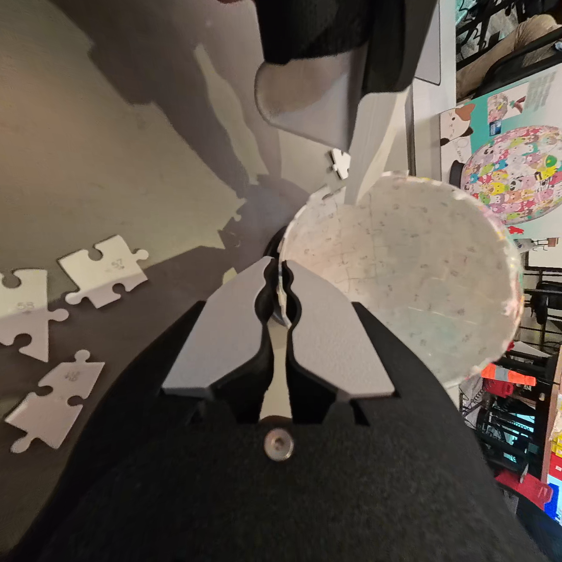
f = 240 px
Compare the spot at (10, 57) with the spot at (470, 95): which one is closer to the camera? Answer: spot at (10, 57)
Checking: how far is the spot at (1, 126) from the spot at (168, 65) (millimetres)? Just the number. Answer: 82
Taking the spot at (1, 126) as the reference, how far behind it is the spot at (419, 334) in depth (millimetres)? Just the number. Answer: 53
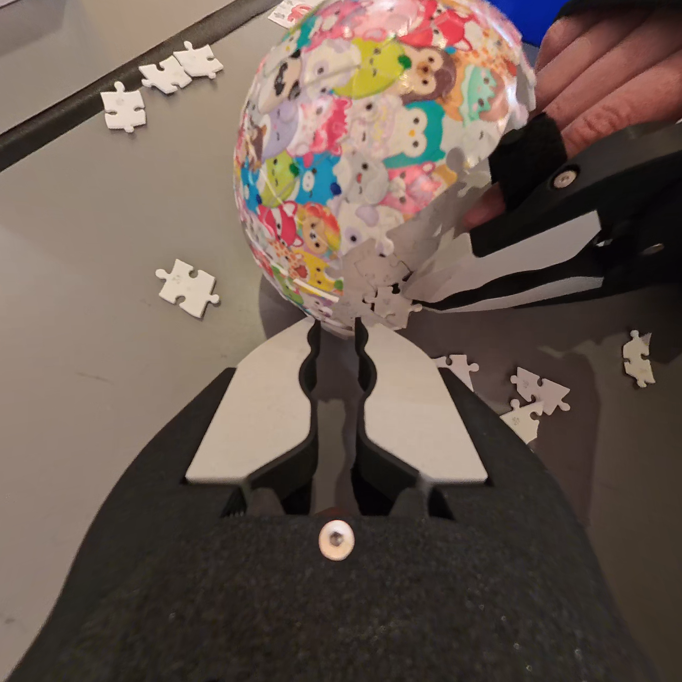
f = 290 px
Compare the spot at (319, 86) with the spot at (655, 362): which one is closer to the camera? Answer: spot at (319, 86)
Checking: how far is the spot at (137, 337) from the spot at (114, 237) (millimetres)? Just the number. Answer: 68
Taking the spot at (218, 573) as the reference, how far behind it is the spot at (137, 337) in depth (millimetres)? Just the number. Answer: 120
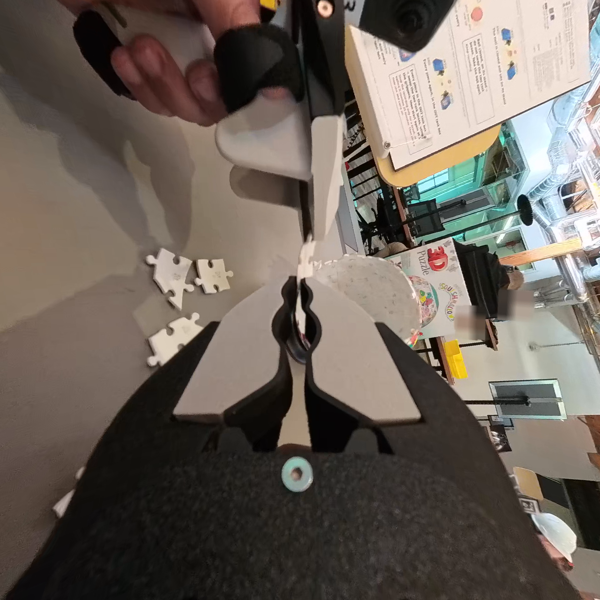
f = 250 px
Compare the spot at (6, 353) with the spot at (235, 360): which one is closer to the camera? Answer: spot at (235, 360)
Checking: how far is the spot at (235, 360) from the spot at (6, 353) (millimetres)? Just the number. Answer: 104
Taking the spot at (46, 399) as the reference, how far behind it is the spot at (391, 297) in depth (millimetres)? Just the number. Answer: 189
